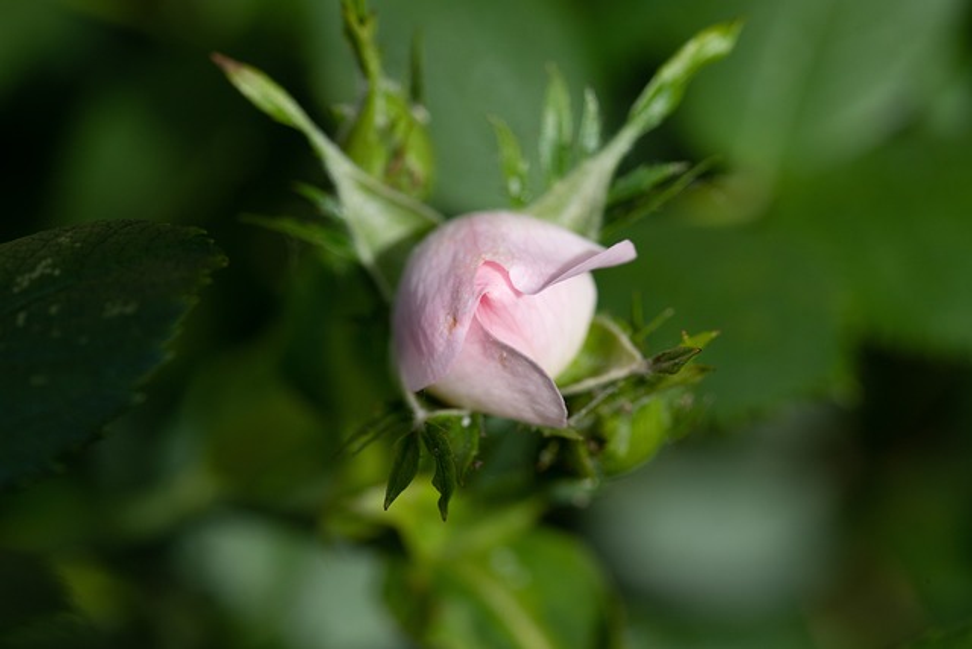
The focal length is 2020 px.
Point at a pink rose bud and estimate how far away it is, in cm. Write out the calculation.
Position in the image: (497, 312)
Opposite edges: (421, 388), (576, 236)
Size in the image = sqrt((576 - 421)^2 + (388 - 236)^2) = 217 px
True size: about 1.9 cm
Depth = focal length * true size / size in the image = 2020 * 1.9 / 217 = 17.7 cm
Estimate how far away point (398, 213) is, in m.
0.197
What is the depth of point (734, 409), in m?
0.241
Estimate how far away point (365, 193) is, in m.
0.196
